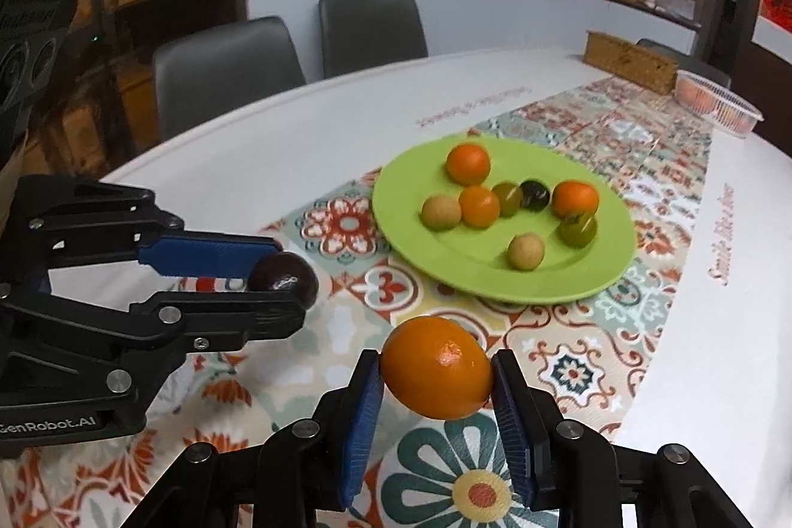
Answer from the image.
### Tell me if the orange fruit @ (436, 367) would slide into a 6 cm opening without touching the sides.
yep

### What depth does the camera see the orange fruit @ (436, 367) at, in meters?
0.109

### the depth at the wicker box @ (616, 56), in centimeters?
78.2

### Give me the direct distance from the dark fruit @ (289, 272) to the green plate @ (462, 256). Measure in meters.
0.147

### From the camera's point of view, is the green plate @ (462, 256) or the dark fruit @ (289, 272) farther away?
green plate

